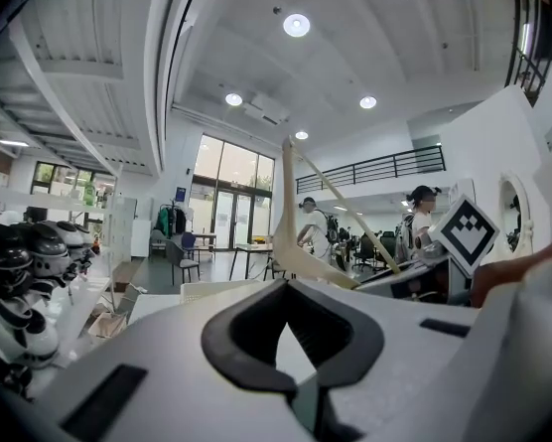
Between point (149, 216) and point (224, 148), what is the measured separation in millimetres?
3730

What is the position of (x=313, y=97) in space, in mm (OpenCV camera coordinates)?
(1307, -4508, 4361)

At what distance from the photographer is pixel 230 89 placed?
13.580ft

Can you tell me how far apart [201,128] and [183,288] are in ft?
20.08

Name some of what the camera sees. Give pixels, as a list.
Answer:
- hanger (291, 223)

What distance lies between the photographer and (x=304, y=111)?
504.3 centimetres

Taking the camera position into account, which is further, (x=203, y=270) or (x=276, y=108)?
(x=276, y=108)

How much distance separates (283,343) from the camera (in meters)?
0.46

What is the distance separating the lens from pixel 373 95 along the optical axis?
361.1 cm

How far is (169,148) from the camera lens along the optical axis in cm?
411.5

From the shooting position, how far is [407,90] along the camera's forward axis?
2886mm

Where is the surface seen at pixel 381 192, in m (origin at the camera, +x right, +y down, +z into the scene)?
(3.650, -0.956, 4.413)

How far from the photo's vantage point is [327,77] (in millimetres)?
3459

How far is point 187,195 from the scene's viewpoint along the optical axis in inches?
183.15

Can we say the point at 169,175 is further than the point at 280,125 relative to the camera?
No

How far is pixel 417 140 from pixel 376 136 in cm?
155.2

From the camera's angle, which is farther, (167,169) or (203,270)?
(167,169)

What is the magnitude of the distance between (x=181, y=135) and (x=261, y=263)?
5084mm
